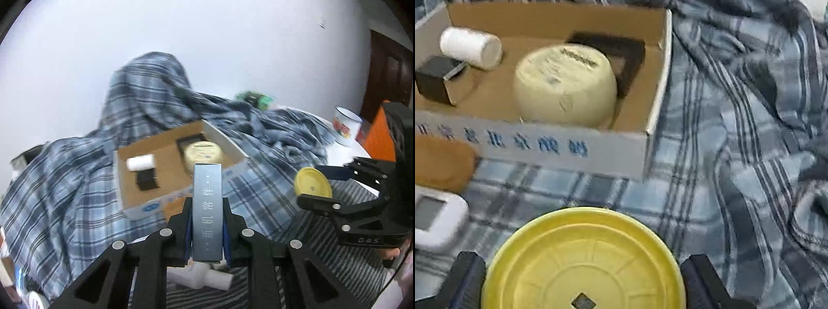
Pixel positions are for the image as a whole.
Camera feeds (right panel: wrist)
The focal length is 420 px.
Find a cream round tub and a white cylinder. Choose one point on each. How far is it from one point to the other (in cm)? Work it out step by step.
Cream round tub: at (565, 91), depth ≈ 26.6 cm
White cylinder: at (471, 47), depth ≈ 36.5 cm
Gap in the image plane ≈ 10.5 cm
Depth gap = 36.5 − 26.6 = 9.9 cm
Straight-line distance = √(gap in the image plane² + depth gap²) = √(10.5² + 9.9²) = 14.4 cm
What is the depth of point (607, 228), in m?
0.123
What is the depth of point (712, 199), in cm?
24.3
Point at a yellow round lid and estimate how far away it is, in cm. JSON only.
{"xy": [584, 305], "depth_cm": 11.6}
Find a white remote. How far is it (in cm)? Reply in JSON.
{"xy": [448, 226], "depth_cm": 23.0}
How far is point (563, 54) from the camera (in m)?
0.299
